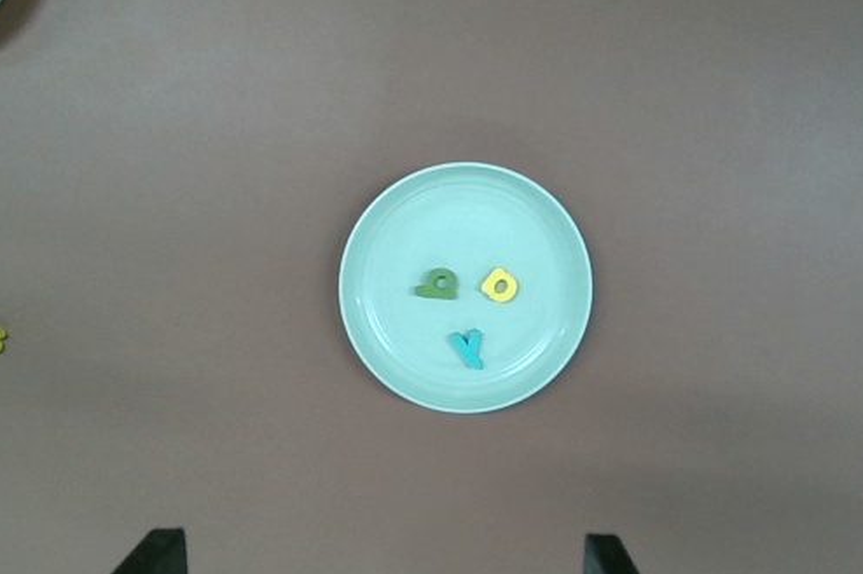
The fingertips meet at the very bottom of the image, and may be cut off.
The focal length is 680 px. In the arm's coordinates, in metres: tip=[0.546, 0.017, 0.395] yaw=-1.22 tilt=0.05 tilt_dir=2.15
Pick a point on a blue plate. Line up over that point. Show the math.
Blue plate: at (479, 351)
Spot straight below the gripper: (439, 315)
Gap right in the image ≈ 0.032 m
Gap up in the image ≈ -0.031 m
Image right, in the arm's axes = (cos(yaw), sin(yaw)) = (cos(-1.22), sin(-1.22)) = (0.344, -0.939)
Image up, in the arm's axes = (-sin(yaw), cos(yaw)) = (0.939, 0.344)
Move = gap right × image right + gap up × image up = 0.032 × (0.344, -0.939) + (-0.031) × (0.939, 0.344) = (-0.018, -0.041) m
New position = tip + move = (0.546, 0.017) + (-0.018, -0.041) = (0.528, -0.024) m
Length of the move = √((-0.018)² + (-0.041)²) = 0.045 m
Already lined up (within 0.02 m)? 0.045 ≥ 0.02, so no
